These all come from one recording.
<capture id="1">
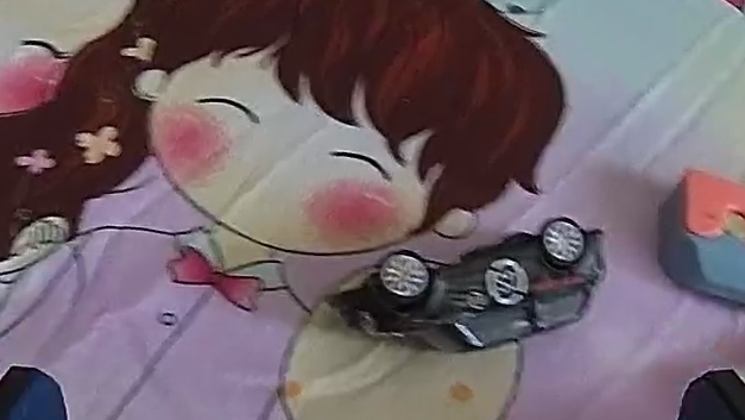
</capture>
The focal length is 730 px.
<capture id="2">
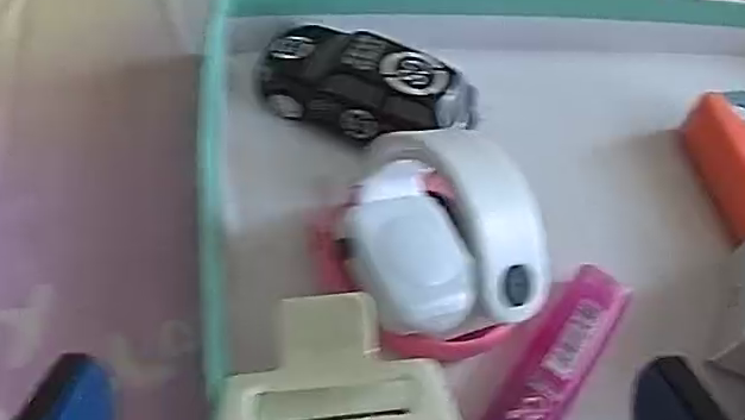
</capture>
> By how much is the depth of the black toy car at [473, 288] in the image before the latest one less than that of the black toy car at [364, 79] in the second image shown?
4.8 centimetres
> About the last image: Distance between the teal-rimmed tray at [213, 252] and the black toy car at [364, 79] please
7.4 centimetres
